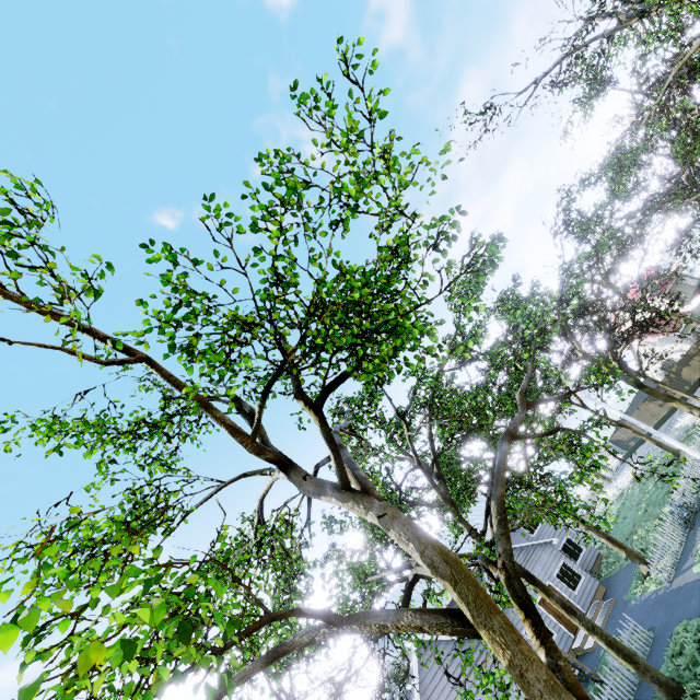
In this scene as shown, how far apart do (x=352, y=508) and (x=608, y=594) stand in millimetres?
24261

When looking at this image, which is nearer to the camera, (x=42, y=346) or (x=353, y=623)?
(x=42, y=346)

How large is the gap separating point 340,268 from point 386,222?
1247 millimetres

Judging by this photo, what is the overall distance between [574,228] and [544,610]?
82.3 feet

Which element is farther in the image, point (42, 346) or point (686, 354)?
point (686, 354)

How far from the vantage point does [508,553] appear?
4980 mm

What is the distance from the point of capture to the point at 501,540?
5.14 meters

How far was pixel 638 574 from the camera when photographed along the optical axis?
1842 centimetres

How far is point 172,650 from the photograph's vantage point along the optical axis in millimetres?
2992

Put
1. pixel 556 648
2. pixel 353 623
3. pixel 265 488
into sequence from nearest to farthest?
pixel 556 648 < pixel 353 623 < pixel 265 488

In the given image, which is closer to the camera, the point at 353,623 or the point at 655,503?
the point at 353,623

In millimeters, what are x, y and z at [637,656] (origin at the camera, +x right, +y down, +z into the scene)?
(9568, 10224, 11664)

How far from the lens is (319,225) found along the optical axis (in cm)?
473

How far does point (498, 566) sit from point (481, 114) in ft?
139

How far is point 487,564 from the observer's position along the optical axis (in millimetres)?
5312

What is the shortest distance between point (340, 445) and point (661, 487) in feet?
92.5

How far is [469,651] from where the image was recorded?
8.31 meters

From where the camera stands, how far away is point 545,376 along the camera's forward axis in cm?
1847

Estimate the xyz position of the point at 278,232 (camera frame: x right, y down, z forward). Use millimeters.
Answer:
(-932, -1530, 4555)

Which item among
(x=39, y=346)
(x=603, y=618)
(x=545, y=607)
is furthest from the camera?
(x=545, y=607)

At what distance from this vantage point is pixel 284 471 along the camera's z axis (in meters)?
6.57

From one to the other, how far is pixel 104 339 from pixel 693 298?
54.1m

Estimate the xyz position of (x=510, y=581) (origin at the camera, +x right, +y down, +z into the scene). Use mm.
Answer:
(2173, 3137, 4746)
